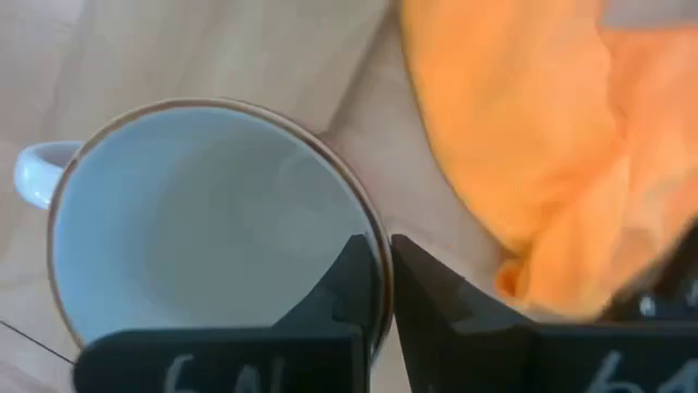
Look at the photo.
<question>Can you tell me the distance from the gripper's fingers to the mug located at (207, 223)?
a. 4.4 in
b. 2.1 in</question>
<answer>b</answer>
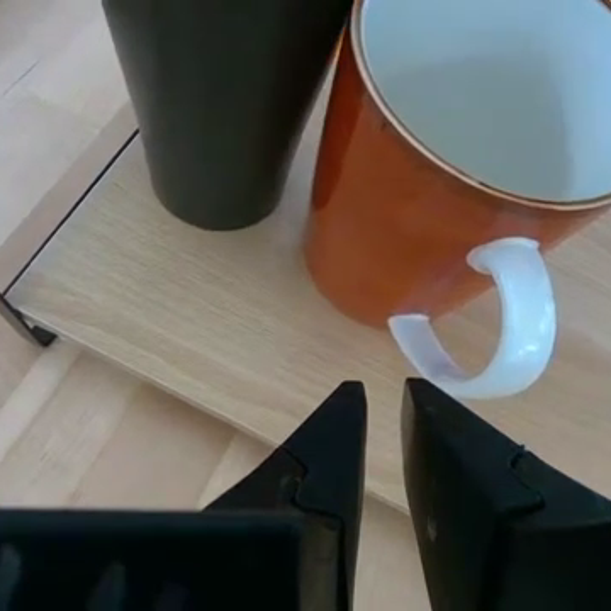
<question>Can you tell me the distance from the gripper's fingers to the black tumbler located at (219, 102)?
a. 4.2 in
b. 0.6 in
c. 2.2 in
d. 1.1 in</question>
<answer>a</answer>
